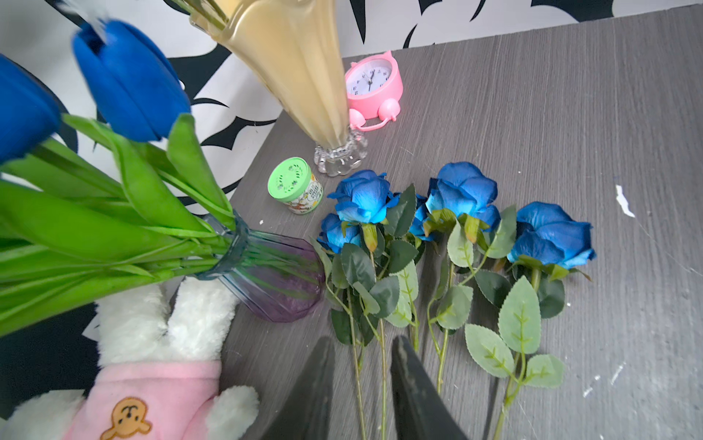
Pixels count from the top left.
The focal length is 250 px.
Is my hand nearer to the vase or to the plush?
the vase
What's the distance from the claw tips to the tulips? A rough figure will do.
about 131 mm
